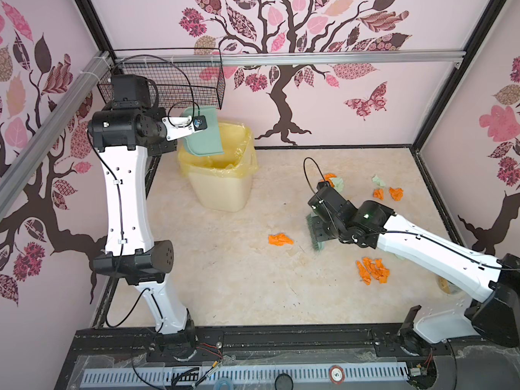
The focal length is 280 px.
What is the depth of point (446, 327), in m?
0.56
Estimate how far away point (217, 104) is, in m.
0.88
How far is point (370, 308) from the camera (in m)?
0.82
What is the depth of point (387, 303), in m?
0.83
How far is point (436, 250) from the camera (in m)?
0.47
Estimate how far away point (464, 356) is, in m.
0.73
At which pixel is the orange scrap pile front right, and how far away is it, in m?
(368, 269), 0.877 m
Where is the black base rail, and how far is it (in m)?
(382, 343), 0.751 m
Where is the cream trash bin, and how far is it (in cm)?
(216, 191), 94.5 cm
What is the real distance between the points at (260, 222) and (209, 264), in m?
0.22
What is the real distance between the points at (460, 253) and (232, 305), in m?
0.63
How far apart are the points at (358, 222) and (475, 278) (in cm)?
19.3
